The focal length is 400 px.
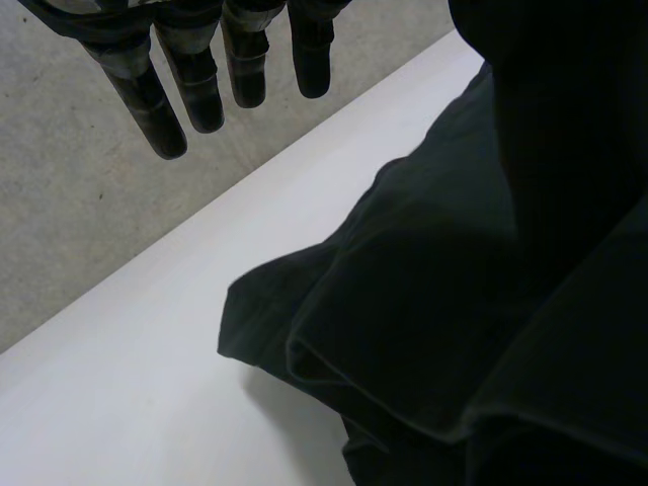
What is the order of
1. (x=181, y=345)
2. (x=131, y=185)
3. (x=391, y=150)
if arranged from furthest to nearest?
(x=131, y=185), (x=391, y=150), (x=181, y=345)

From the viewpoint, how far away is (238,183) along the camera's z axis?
0.651 m

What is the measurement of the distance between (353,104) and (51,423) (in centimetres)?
60.9

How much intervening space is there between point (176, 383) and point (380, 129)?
372 mm

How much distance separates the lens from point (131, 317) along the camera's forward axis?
16.65 inches

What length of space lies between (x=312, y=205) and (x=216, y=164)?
292 mm

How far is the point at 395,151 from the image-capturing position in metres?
0.414

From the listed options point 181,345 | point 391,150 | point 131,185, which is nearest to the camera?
point 181,345

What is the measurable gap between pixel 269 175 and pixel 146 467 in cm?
43.3

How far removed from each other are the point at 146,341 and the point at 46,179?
13.27 inches

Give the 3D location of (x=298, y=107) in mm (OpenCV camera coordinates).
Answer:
(-46, -239, 683)

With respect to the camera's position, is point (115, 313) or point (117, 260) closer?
point (115, 313)

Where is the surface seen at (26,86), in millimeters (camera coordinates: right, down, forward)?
(-383, -206, 506)

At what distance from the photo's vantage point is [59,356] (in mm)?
439

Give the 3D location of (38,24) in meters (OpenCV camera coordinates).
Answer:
(-0.360, -0.280, 0.497)

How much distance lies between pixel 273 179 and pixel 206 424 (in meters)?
0.381

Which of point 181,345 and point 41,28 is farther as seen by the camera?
point 41,28

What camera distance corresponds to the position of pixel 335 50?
2.259 ft

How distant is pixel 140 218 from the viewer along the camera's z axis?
60.8 cm

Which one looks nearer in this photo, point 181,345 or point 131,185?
point 181,345

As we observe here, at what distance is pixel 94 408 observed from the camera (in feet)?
1.017

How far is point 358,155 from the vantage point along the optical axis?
1.507 feet

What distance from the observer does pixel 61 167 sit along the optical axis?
54.5 cm
